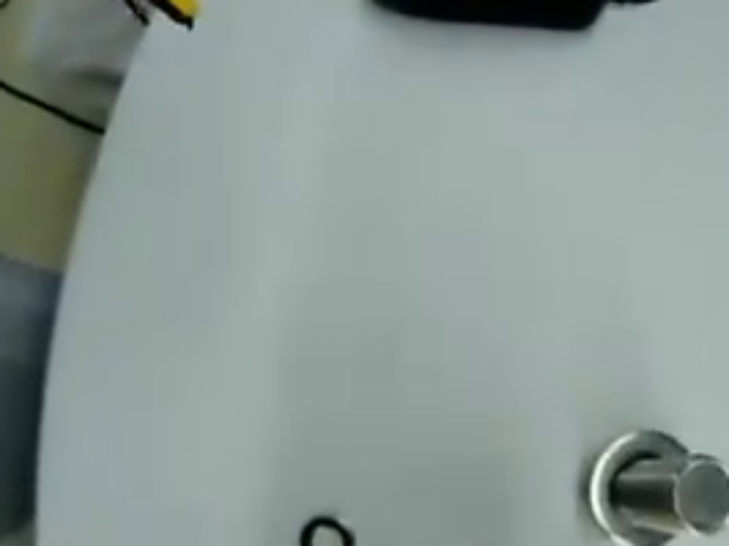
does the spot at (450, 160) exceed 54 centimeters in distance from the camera no
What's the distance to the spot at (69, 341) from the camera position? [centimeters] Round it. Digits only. 22
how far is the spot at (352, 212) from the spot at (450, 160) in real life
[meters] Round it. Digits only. 0.04
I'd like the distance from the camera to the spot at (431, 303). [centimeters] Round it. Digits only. 20
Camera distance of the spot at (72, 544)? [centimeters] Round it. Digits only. 19
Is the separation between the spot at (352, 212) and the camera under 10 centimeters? no
